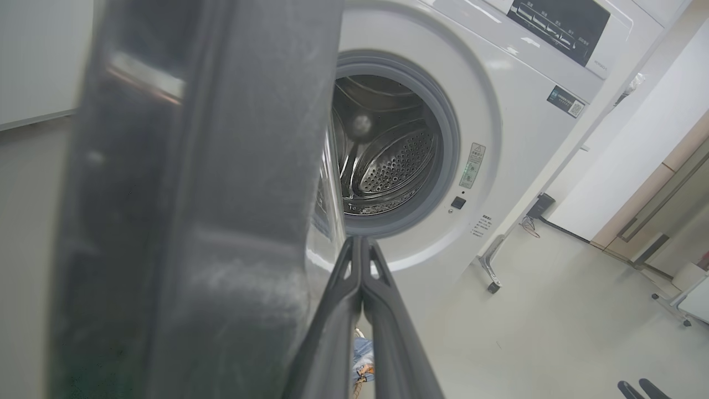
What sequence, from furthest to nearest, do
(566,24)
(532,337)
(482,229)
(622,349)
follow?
(622,349)
(532,337)
(482,229)
(566,24)

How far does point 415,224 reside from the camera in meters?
0.544

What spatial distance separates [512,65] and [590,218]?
12.656 feet

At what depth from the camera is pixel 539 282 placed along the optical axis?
5.270 ft

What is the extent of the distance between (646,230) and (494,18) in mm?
4262

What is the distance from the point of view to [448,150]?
46.5 cm

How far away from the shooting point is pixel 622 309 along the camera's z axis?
71.64 inches

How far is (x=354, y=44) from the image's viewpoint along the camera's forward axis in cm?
38.5

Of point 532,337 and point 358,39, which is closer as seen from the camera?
point 358,39

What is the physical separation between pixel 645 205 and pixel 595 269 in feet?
4.886

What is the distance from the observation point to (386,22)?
1.214 feet

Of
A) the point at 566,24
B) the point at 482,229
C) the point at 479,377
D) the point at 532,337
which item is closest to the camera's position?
the point at 566,24

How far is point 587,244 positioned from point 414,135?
13.274 feet

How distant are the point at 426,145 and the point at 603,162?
359.0cm

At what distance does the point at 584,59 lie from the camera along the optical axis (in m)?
0.380

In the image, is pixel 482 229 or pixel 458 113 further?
pixel 482 229

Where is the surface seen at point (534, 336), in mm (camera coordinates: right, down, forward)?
(739, 519, 1091)

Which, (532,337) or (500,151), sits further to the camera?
(532,337)

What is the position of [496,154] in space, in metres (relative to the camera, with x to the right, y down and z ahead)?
(0.243, -0.097, 0.462)

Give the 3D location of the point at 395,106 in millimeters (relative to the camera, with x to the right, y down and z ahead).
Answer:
(70, -178, 463)

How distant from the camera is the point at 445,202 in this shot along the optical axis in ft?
1.707

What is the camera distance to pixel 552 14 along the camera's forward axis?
1.178 feet

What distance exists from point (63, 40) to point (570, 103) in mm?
1385
